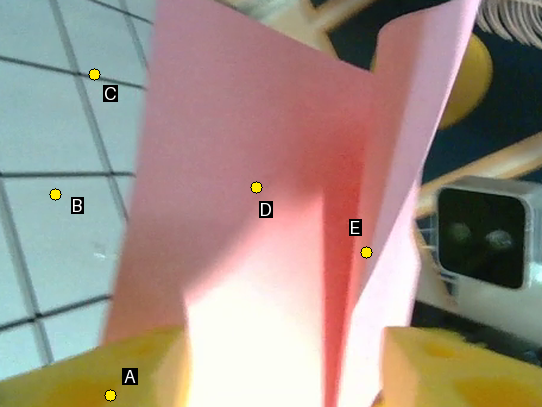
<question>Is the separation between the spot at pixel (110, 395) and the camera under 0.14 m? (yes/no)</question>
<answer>yes</answer>
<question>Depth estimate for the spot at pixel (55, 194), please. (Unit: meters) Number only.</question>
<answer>0.352</answer>
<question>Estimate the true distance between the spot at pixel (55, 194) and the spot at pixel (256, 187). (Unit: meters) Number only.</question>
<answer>0.288</answer>
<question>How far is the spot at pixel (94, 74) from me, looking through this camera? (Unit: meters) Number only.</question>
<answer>0.438</answer>
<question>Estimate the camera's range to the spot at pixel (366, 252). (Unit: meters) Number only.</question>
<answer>0.107</answer>
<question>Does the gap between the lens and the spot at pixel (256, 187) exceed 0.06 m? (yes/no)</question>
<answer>yes</answer>
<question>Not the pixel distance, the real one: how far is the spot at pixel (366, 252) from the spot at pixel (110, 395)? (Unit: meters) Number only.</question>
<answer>0.061</answer>
